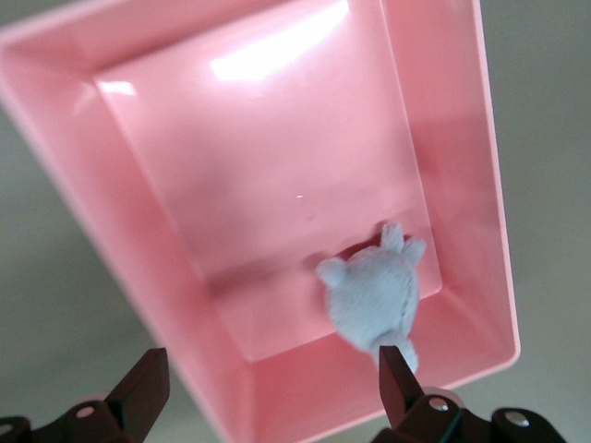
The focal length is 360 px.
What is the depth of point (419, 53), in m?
0.25
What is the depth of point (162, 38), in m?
0.24
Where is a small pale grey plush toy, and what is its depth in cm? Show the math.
Location: (372, 288)
Opposite edges: (327, 292), (418, 298)
Span in the image = √((418 − 327)² + (298 − 292)²) = 91 px
Actual span ≈ 7.7 cm
Depth = focal length × actual span / span in the image = 360 × 7.7 / 91 = 30.5 cm
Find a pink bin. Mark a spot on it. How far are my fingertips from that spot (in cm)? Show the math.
Where the fingertips would meet: at (274, 353), depth ≈ 16.4 cm
Pink bin: at (226, 142), depth ≈ 28.6 cm
Ahead = object depth − fingertip depth = 28.6 − 16.4 = 12.2 cm
Right of the fingertips ≈ -4.6 cm
Down from the fingertips ≈ -12.4 cm
Distance = √(ahead² + right² + down²) = √(12.2² + (-4.6)² + (-12.4)²) = 18.0 cm
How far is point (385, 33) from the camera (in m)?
0.27
